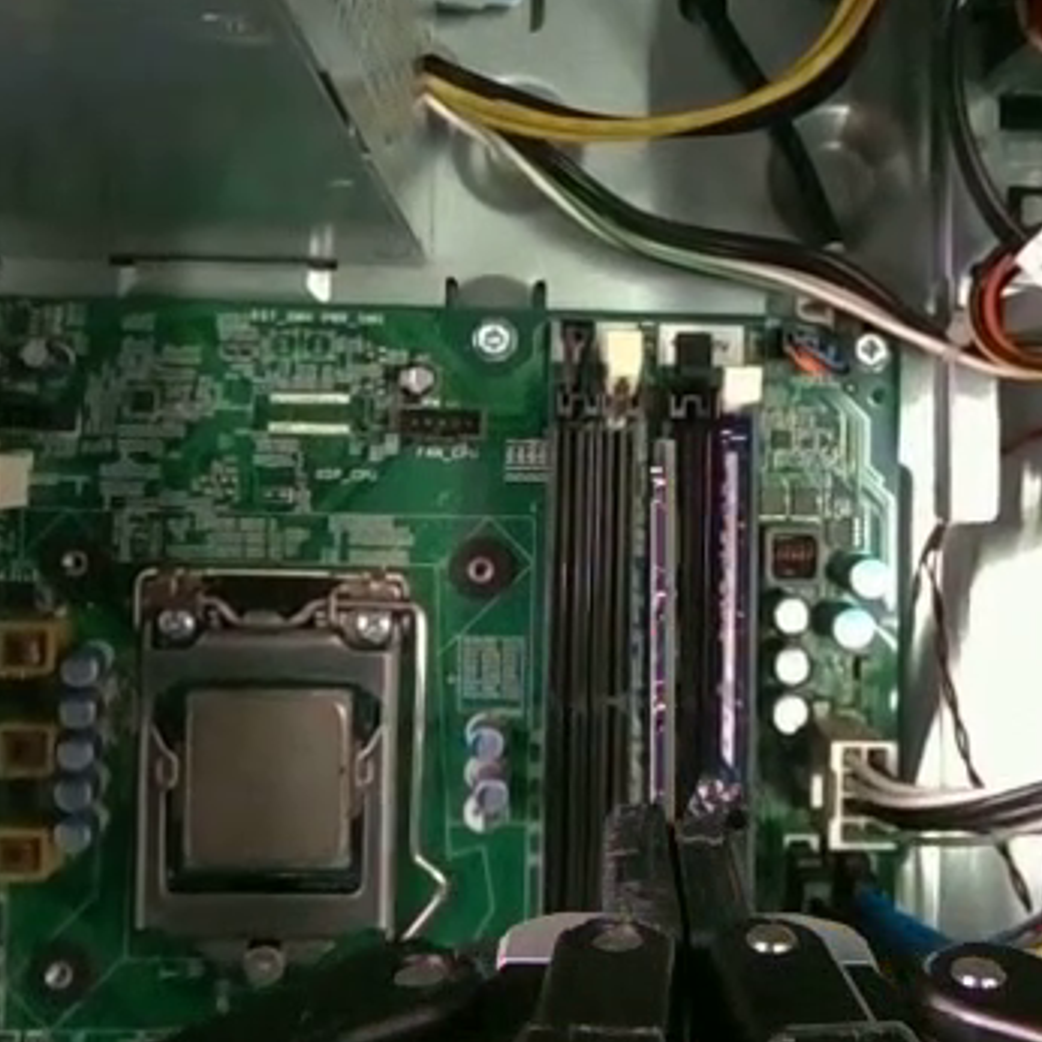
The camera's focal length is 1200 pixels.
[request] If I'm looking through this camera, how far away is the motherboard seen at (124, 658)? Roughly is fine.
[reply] 22 cm
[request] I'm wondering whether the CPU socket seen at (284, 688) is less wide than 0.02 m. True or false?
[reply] False
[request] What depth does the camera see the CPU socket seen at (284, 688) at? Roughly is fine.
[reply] 22 cm
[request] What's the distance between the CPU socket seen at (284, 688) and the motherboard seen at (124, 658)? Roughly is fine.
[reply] 3 cm
